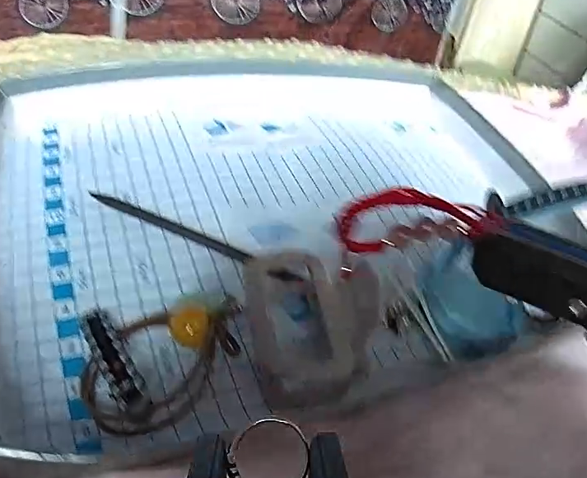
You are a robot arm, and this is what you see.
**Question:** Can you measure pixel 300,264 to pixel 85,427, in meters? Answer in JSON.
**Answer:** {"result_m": 0.109}

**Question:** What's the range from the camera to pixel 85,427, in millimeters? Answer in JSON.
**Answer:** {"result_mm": 168}

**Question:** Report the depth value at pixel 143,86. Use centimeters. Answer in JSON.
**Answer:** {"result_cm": 31.7}

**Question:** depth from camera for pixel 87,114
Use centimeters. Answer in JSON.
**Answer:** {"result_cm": 30.8}

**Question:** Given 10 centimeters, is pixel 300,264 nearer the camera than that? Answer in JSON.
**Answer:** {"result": false}

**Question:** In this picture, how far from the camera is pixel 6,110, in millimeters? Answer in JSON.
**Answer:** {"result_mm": 275}

